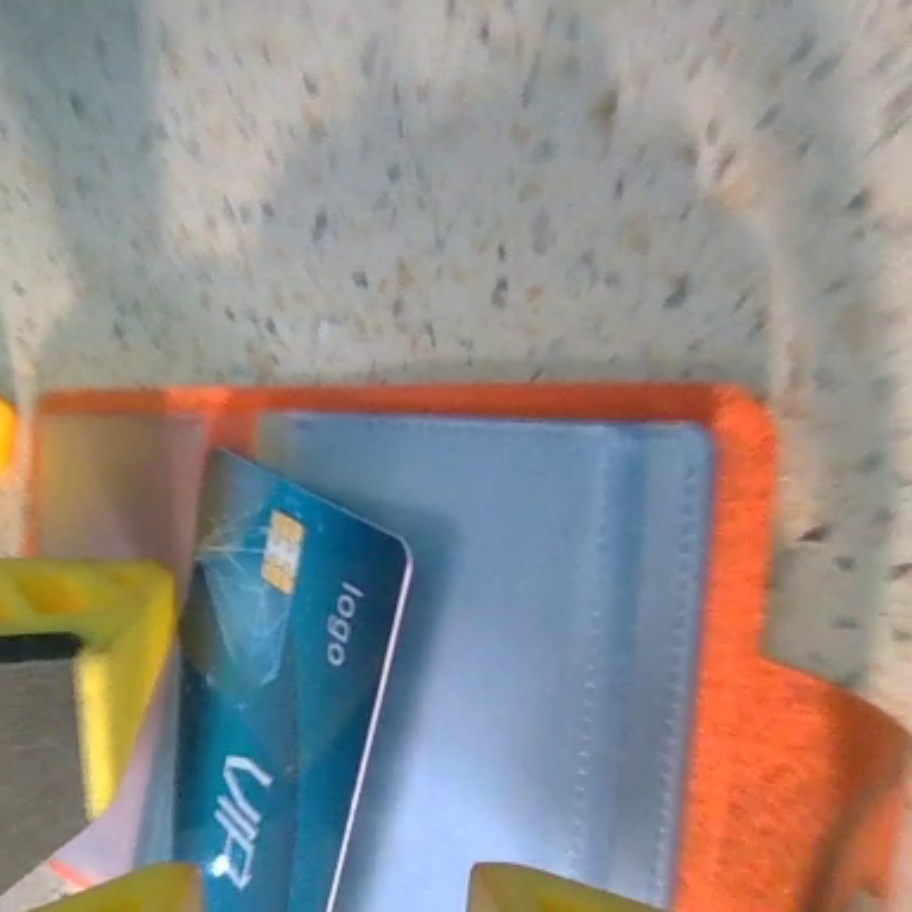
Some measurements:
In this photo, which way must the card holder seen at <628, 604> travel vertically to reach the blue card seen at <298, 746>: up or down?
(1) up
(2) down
2
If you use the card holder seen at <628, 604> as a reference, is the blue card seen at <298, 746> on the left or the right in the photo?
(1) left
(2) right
1
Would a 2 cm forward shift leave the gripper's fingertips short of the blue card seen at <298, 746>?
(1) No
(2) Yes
2
